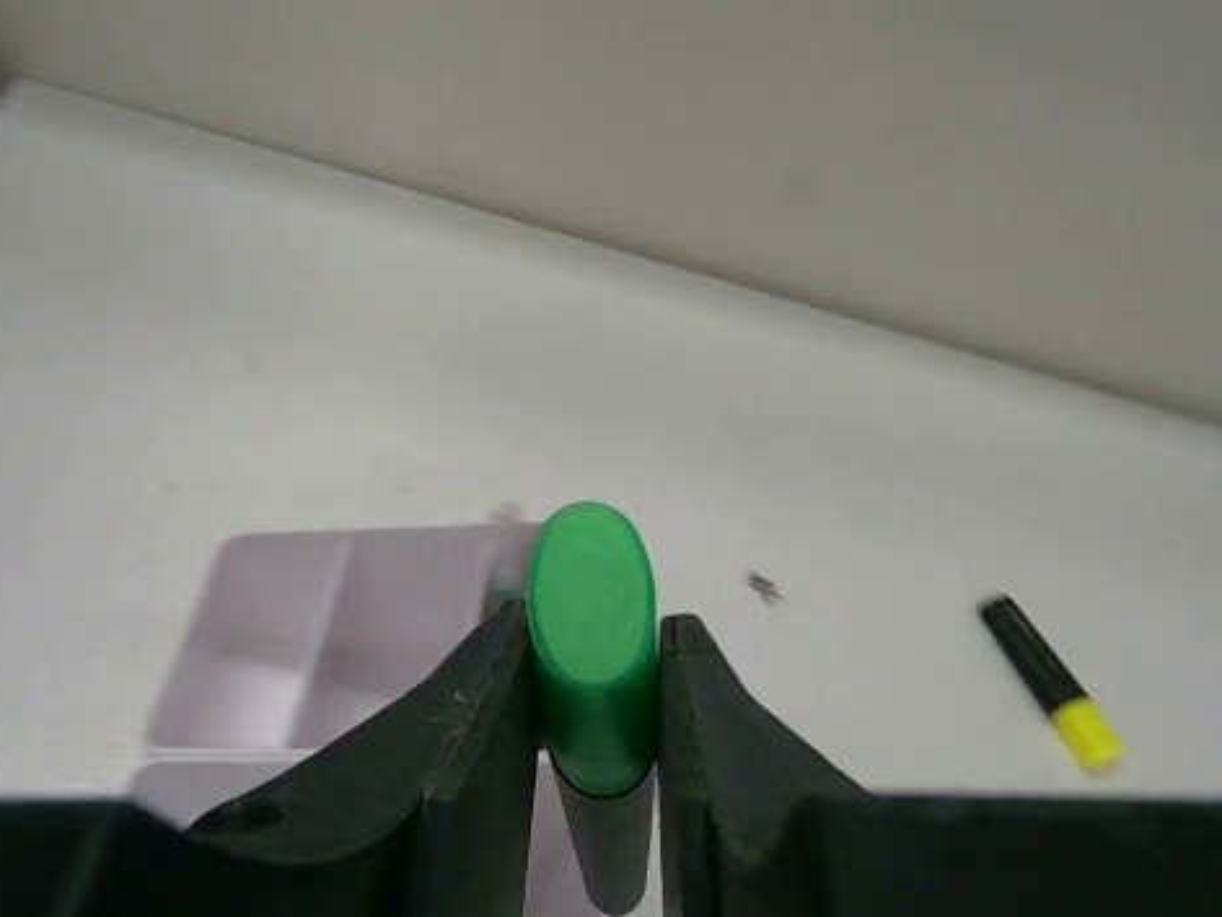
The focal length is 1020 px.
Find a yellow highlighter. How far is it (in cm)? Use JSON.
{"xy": [1049, 679], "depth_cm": 53.9}
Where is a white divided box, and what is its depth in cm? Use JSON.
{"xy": [319, 625], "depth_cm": 37.4}
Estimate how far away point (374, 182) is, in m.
0.65
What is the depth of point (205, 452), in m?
0.49
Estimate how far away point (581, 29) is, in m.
0.58
